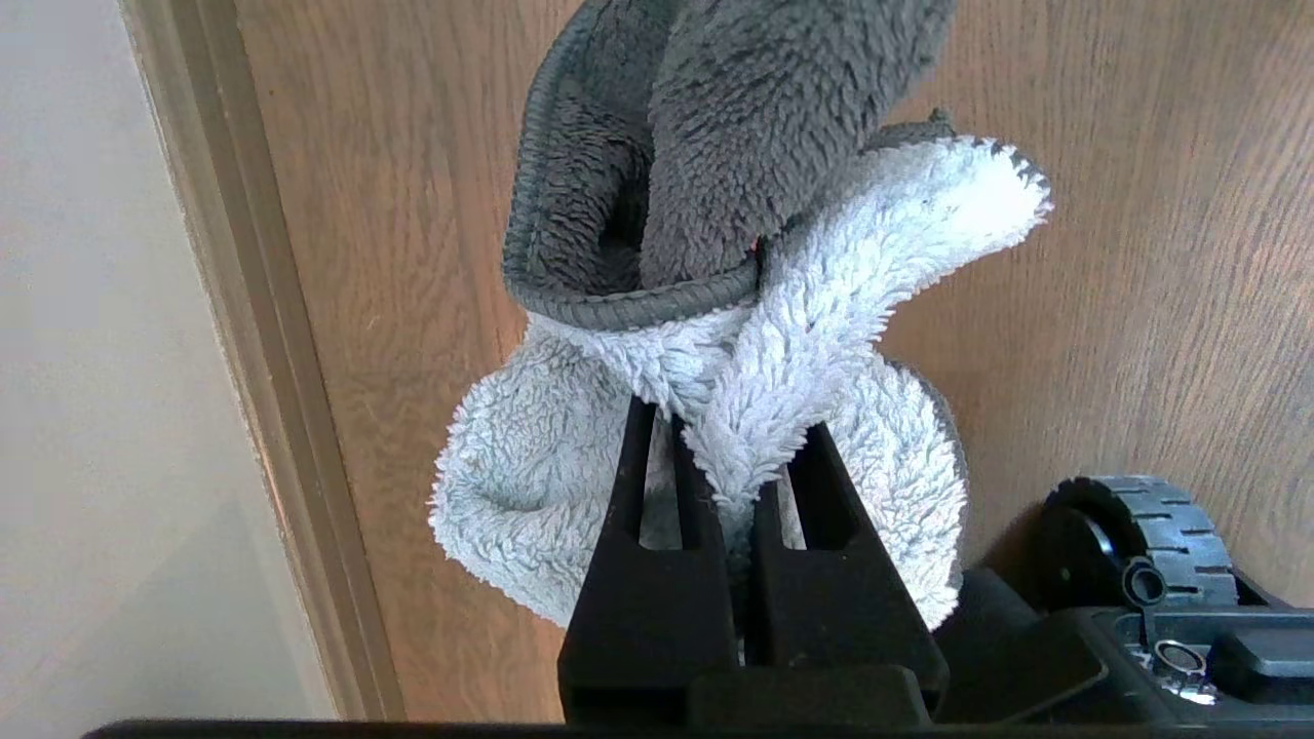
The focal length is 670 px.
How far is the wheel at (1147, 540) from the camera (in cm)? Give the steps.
Real size ≈ 12.5 cm
Edges: (1035, 544), (1220, 539)
Size in the image = √((1220 − 1035)² + (544 − 539)²) = 185 px
Depth = focal length × real size ÷ size in the image = 670 × 12.5 ÷ 185 = 45.3 cm
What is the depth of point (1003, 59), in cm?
41.4
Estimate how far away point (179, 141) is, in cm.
36.3
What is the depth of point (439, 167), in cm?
44.0
